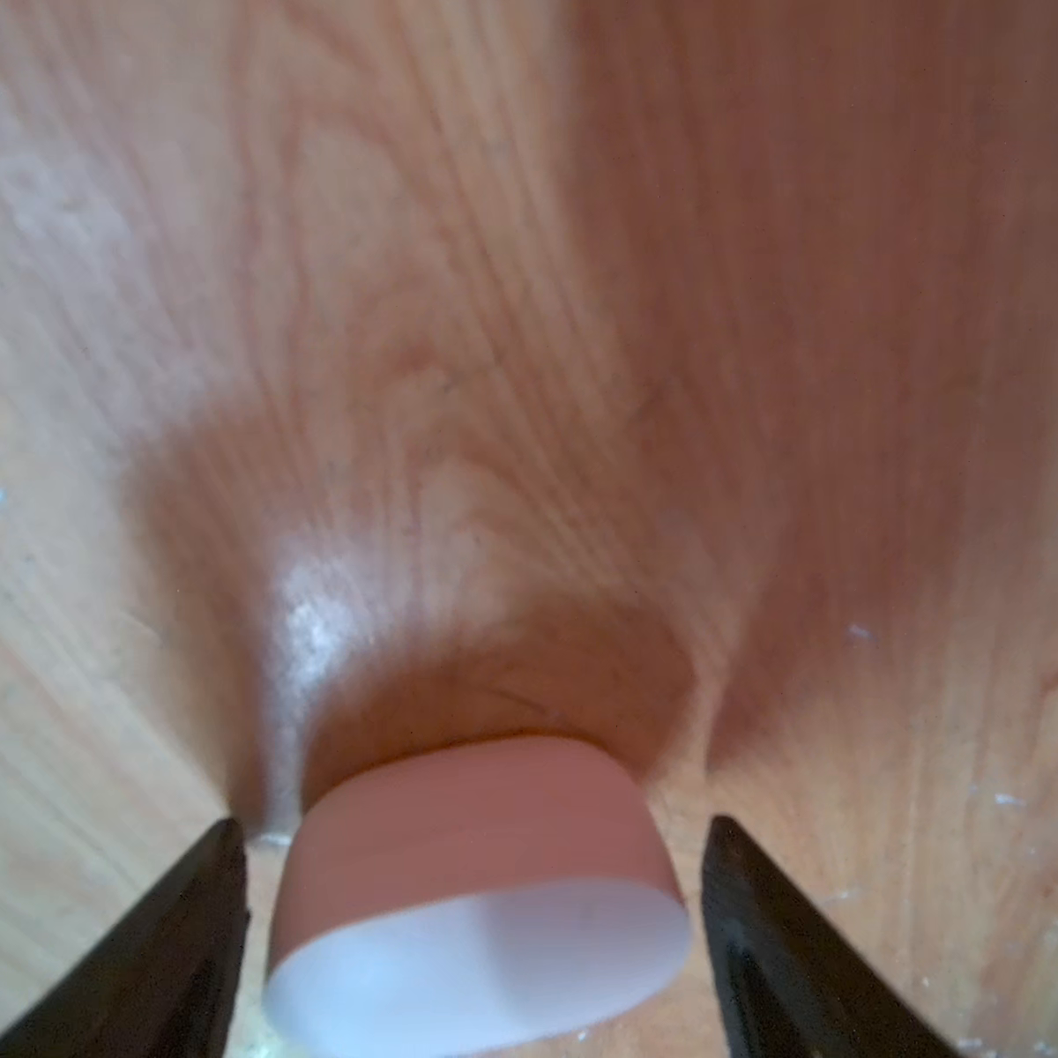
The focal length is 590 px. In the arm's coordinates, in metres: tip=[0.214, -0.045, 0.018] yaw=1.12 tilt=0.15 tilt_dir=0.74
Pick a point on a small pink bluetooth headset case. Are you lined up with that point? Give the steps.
Small pink bluetooth headset case: pixel (473, 877)
Where the gripper would land: (468, 847)
Offset right in the picture ≈ -0.002 m
Offset up in the picture ≈ 0.019 m (measured in the arm's xy plane; from this camera angle, the point appears below the landing spot)
Picture right, in the arm's axes = (cos(yaw), sin(yaw)) = (cos(1.12), sin(1.12)) = (0.436, 0.900)
Picture up, in the arm's axes = (-sin(yaw), cos(yaw)) = (-0.900, 0.436)
Move = offset right × picture right + offset up × picture up = -0.002 × (0.436, 0.900) + 0.019 × (-0.900, 0.436) = (-0.018, 0.006) m
New position = tip + move = (0.214, -0.045) + (-0.018, 0.006) = (0.196, -0.039) m
Length of the move = √((-0.018)² + 0.006²) = 0.019 m
Lined up (within 0.02 m)? 0.019 < 0.02, so yes
